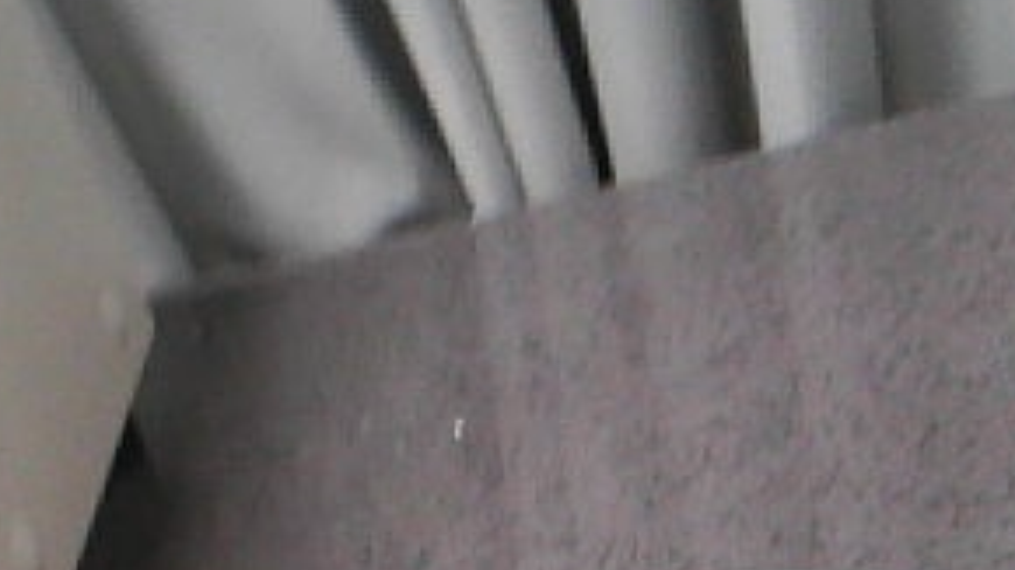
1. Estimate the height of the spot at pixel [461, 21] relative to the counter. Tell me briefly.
Its height is 6.9 cm.
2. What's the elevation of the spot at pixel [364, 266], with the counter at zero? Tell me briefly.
It's 0.0 cm up.
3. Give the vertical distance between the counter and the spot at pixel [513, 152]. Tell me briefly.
It's 1.6 cm up.
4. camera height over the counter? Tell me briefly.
It's 27.4 cm up.
